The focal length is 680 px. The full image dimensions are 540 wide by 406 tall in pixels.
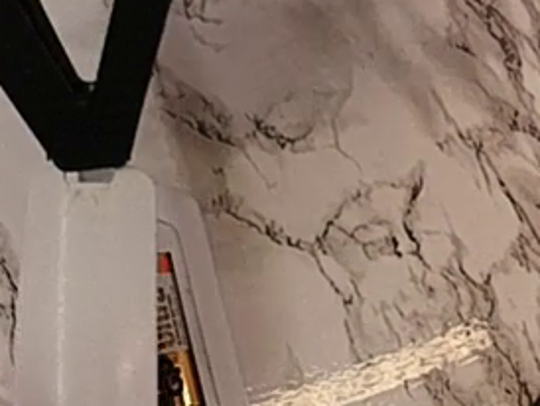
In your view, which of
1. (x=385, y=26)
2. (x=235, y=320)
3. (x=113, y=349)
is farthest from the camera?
(x=385, y=26)

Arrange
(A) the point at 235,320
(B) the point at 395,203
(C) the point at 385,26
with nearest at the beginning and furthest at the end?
(A) the point at 235,320, (B) the point at 395,203, (C) the point at 385,26

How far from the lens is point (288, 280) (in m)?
0.206

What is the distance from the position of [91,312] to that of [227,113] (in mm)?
110

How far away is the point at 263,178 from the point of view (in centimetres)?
21.6

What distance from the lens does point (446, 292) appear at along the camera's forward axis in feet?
0.696

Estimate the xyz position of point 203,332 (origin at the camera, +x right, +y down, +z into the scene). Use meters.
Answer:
(-0.017, 0.035, 0.179)

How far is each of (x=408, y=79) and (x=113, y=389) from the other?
0.159 metres

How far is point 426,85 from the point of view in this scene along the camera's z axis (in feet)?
0.778

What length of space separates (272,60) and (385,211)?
65 millimetres

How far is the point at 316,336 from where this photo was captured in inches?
7.94

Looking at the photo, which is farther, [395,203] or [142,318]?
[395,203]

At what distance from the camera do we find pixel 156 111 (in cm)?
21.8

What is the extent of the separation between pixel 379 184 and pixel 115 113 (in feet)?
0.381

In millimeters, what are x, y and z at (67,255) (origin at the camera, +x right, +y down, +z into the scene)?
(-39, 11, 127)

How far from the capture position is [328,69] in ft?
0.766

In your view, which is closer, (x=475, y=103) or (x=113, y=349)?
(x=113, y=349)

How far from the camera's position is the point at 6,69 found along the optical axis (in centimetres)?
11.8

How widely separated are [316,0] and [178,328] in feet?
0.435

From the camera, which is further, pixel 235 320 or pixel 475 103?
pixel 475 103

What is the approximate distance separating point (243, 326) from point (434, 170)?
83 mm

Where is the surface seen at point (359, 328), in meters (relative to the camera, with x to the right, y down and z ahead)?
(0.027, 0.038, 0.204)

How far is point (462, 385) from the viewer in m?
0.203
